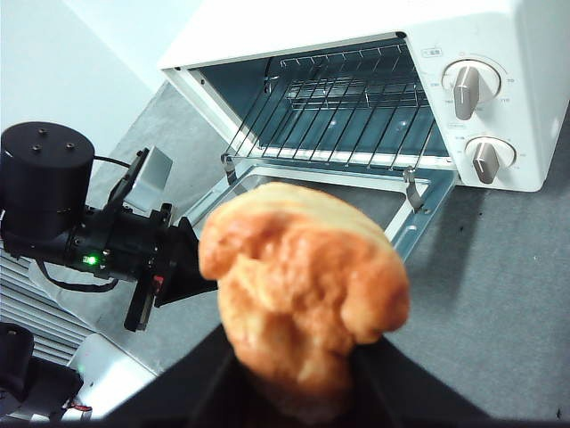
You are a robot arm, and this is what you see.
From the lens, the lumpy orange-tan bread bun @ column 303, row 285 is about 7.9 cm away.
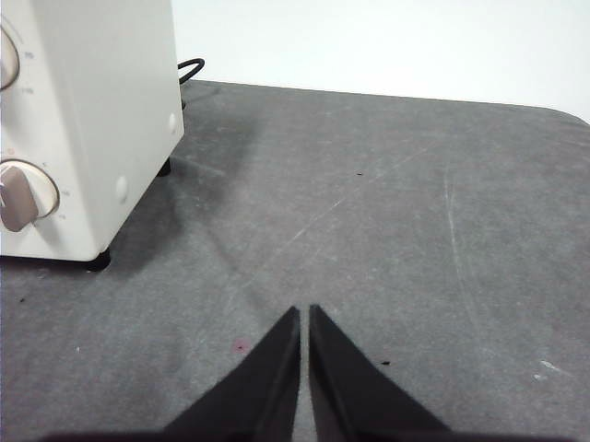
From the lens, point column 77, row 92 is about 21.9 cm away.
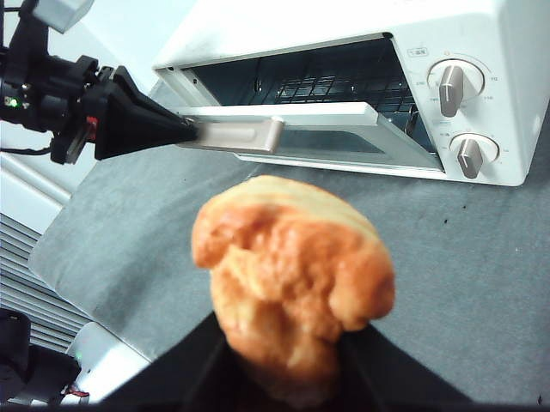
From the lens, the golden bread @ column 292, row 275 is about 7.9 cm away.
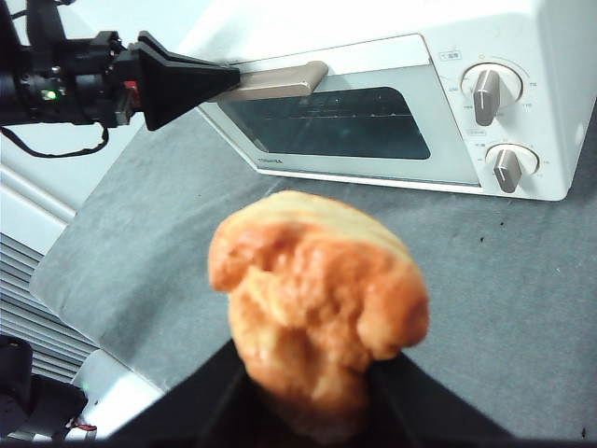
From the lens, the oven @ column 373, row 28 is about 27.3 cm away.
